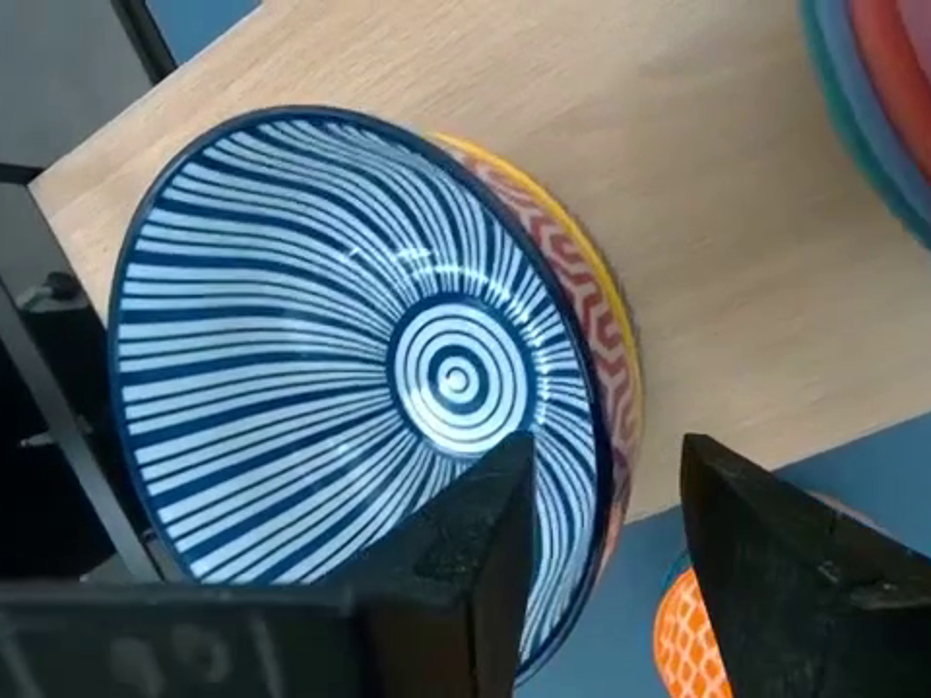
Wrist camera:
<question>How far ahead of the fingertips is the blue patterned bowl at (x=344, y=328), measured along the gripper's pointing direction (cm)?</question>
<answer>6.9 centimetres</answer>
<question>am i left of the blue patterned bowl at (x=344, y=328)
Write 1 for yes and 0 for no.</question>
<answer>0</answer>
